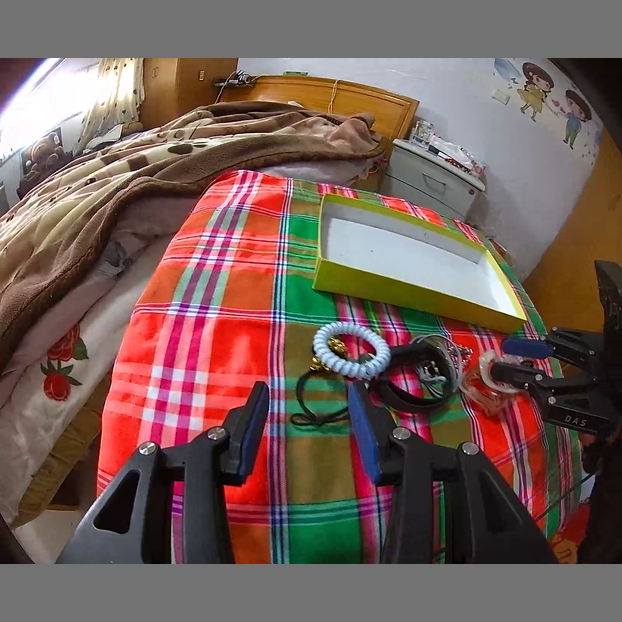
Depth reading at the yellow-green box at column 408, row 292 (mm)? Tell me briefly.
Roughly 200 millimetres from the viewpoint.

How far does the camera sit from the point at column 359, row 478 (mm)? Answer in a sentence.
The point at column 359, row 478 sits about 126 millimetres away.

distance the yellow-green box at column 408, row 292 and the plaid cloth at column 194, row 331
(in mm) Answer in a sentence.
I get 181 millimetres.

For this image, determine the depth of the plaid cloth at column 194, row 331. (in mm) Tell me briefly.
Somewhere near 164 millimetres.

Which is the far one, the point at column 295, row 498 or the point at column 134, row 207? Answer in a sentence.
The point at column 134, row 207, it's more distant.

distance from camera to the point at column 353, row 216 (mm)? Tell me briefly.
293 millimetres from the camera.

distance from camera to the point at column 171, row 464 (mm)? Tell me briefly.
Depth: 62 millimetres.

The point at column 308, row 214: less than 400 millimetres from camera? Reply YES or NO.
YES

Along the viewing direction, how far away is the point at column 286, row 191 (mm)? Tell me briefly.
312 millimetres or so.

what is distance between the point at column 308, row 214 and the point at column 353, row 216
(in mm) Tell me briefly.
Estimated: 60 millimetres.

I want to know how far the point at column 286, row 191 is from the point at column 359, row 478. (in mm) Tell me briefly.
Approximately 353 millimetres.

